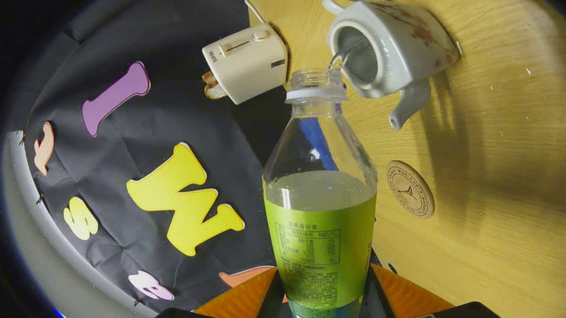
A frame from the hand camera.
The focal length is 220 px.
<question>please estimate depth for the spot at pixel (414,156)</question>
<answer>25.5 centimeters.</answer>
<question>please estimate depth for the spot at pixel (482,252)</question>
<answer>16.9 centimeters.</answer>
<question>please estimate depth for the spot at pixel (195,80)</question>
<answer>53.5 centimeters.</answer>
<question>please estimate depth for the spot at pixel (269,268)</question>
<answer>61.4 centimeters.</answer>
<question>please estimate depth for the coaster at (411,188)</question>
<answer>30.2 centimeters.</answer>
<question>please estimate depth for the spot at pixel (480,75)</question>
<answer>10.0 centimeters.</answer>
